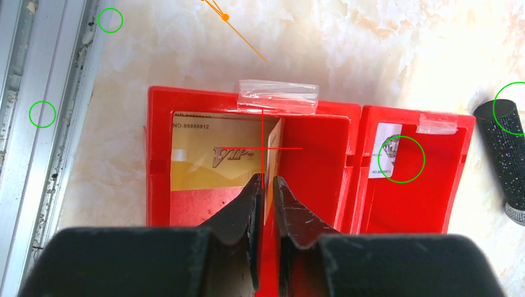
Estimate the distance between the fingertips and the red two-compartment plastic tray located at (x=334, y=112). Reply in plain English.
Straight-line range from the fingertips to the red two-compartment plastic tray located at (x=334, y=112): 56 millimetres.
